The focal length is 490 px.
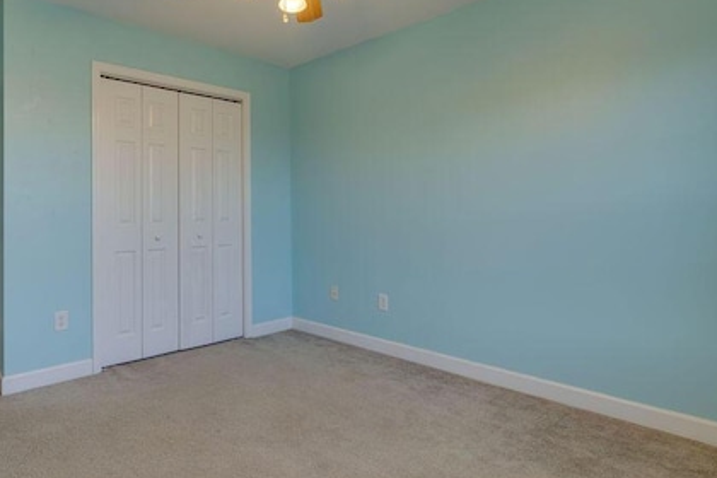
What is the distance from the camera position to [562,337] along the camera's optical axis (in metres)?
3.07

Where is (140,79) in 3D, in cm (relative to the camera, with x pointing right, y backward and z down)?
(-163, -335, -119)

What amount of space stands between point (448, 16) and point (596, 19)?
95 centimetres

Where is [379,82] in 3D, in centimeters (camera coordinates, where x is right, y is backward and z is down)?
(15, -381, -124)

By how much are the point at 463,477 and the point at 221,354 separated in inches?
84.1

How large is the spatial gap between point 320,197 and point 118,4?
2.19 m

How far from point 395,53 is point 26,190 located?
2758 millimetres

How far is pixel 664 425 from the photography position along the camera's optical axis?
2754 millimetres

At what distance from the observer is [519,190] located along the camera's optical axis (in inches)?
125

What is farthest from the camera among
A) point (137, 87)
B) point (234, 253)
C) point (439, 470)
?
point (234, 253)

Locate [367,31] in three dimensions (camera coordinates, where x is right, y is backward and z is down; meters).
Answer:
(0.06, -3.64, -1.58)

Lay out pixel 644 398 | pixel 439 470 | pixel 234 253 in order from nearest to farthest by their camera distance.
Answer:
pixel 439 470, pixel 644 398, pixel 234 253

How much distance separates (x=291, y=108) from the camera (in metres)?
4.50

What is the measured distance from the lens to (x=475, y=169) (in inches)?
132

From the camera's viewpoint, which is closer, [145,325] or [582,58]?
[582,58]

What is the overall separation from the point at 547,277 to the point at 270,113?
2654mm

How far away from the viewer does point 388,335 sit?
3884 millimetres

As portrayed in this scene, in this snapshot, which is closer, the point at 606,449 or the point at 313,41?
the point at 606,449

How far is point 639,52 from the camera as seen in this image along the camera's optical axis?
270 cm

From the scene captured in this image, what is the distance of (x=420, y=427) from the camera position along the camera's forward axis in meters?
2.66

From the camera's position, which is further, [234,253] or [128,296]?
[234,253]

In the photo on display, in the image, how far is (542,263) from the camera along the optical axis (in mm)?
3118

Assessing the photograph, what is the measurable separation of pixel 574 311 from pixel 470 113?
137 cm
